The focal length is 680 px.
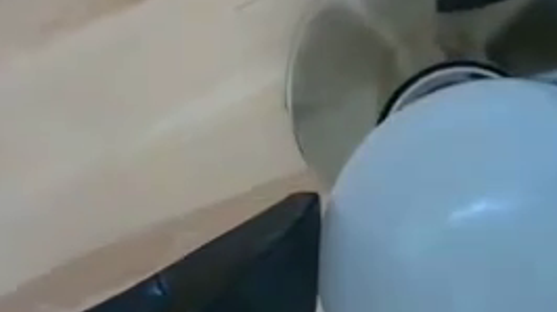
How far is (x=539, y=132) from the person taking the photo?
0.296 feet

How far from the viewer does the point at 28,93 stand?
250mm

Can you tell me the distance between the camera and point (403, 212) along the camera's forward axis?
0.09 m

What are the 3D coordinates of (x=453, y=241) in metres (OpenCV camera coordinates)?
(0.023, 0.012, 0.089)

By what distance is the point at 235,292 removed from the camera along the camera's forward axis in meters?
0.08

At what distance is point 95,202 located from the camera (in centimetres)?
25.7

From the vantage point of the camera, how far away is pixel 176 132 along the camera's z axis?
246mm

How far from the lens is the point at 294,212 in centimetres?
9.9

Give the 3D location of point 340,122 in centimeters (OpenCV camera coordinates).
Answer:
(2.2, -1.2, 23.7)

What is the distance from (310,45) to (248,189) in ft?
0.18

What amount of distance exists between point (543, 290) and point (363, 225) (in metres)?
0.03

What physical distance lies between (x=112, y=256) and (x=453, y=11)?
148 millimetres

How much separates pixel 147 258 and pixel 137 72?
0.07m

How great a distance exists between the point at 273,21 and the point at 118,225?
0.09 meters

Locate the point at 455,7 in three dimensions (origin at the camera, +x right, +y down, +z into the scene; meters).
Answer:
(0.057, -0.048, 0.211)

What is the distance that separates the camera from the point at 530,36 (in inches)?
8.49

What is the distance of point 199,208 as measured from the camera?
0.827ft
